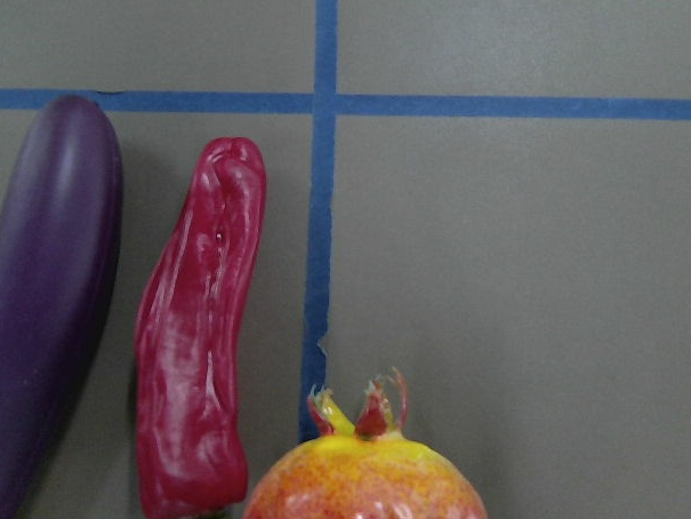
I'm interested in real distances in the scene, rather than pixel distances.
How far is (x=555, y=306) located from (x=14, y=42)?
0.872 feet

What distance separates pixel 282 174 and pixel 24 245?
0.100 m

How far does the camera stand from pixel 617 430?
0.668 feet

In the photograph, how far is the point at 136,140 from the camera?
22.8cm

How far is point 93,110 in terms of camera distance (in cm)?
20.3

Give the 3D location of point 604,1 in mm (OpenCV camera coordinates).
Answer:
(120, -119, 242)

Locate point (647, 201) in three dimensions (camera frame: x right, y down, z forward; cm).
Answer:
(12.7, -2.4, 22.2)

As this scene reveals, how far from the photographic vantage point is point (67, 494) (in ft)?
0.648

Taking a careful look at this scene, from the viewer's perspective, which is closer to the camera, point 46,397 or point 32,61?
point 46,397

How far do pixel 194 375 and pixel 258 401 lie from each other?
0.040 metres

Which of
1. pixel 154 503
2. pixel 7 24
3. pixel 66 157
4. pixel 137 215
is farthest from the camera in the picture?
pixel 7 24

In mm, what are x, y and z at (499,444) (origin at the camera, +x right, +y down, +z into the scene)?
(59, 70, 202)

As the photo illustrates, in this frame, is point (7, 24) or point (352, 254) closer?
point (352, 254)

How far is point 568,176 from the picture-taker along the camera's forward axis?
225mm

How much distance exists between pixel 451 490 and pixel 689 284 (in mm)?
139

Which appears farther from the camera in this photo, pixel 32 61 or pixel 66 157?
pixel 32 61

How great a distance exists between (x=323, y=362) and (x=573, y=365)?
3.88 inches

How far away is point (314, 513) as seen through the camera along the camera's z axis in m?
0.144

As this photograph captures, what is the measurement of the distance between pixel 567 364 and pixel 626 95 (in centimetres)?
12.2

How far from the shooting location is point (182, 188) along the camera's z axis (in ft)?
0.732

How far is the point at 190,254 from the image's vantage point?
18.6cm

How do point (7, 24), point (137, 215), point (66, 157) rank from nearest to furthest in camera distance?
point (66, 157)
point (137, 215)
point (7, 24)

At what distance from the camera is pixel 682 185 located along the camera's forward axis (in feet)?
0.734
